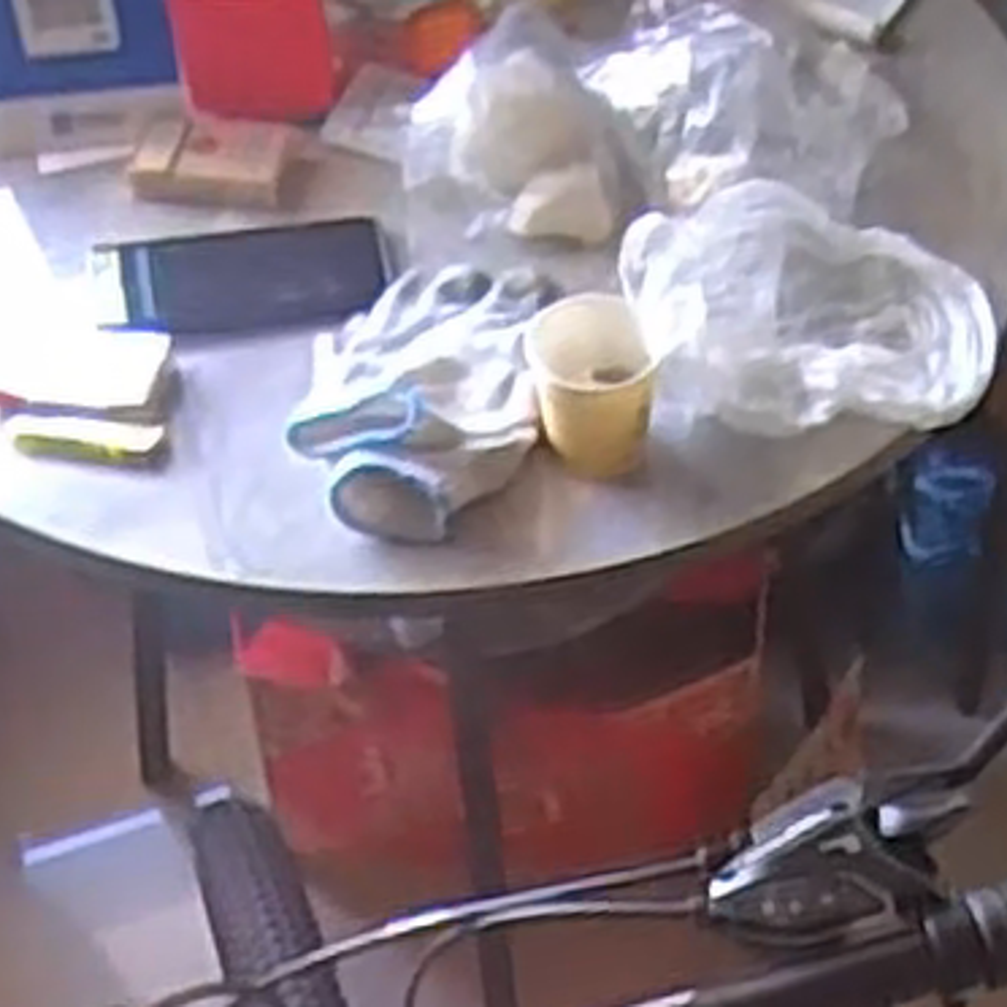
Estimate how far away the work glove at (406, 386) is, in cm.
100.6
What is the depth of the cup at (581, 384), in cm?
99.2
